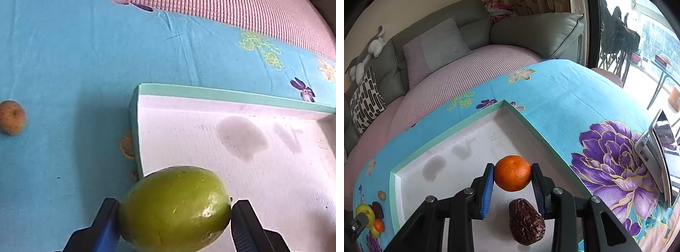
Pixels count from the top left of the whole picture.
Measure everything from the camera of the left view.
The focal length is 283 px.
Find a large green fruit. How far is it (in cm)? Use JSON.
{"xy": [175, 211], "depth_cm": 10.0}
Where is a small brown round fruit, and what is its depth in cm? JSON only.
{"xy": [10, 118], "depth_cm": 17.9}
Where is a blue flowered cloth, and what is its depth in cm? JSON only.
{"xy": [39, 65], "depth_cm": 22.9}
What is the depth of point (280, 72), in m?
0.37
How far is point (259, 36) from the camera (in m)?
0.41
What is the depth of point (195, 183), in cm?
10.6
